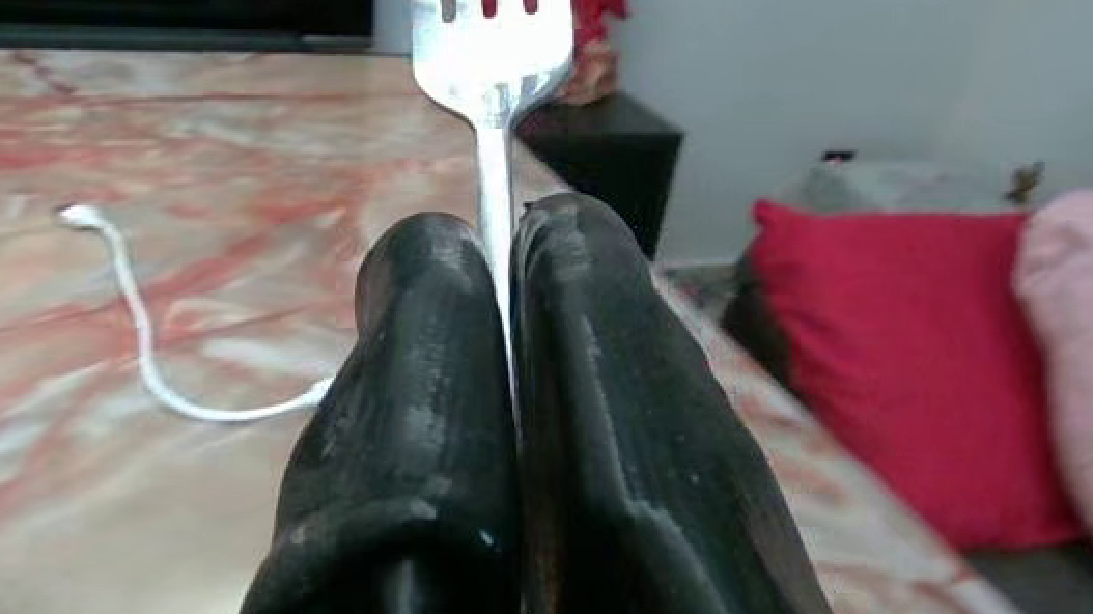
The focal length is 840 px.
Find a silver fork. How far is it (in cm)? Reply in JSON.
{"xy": [490, 69], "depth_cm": 12.0}
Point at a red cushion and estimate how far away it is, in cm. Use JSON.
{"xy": [913, 357], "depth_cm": 80.9}
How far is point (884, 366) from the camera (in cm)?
80.2
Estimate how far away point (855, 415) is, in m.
0.784
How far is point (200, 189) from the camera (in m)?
0.522
